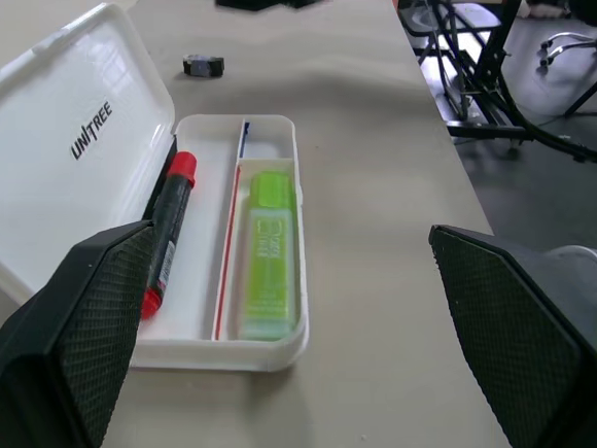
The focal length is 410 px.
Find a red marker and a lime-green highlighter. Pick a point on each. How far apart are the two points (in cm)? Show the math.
Red marker: pixel (175, 195), depth ≈ 21.8 cm
Lime-green highlighter: pixel (269, 281), depth ≈ 18.2 cm
Gap across the image ≈ 6.4 cm
Depth gap = 21.8 - 18.2 = 3.6 cm
Total distance = √(gap across the image² + depth gap²) = √(6.4² + 3.6²) = 7.3 cm
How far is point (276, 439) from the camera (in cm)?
13.8
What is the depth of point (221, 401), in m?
0.15
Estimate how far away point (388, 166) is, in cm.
27.2
